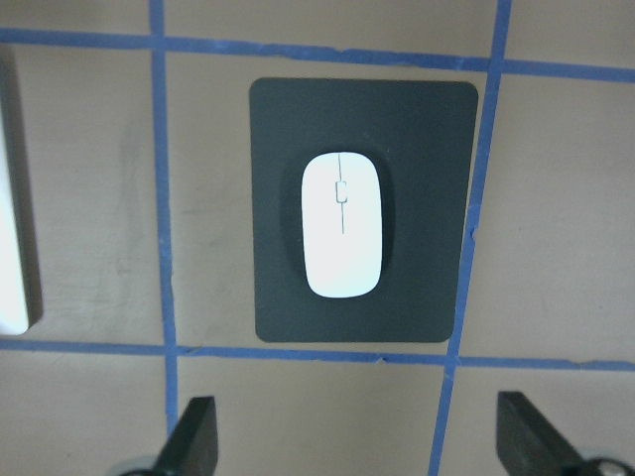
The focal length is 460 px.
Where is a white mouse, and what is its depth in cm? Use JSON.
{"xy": [340, 182], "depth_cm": 33.0}
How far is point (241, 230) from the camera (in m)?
0.358
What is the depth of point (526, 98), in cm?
33.7
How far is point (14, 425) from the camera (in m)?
0.400
